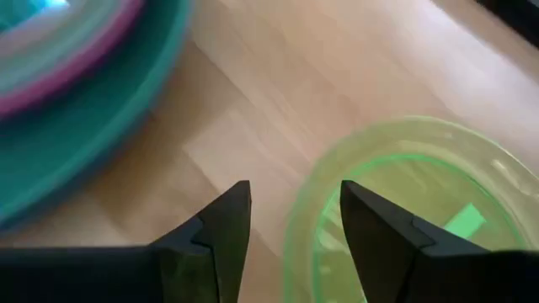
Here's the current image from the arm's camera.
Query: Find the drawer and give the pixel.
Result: no drawer in this image
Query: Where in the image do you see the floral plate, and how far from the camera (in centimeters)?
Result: not in the image
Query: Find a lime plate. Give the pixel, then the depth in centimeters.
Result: (413, 202), 15 cm
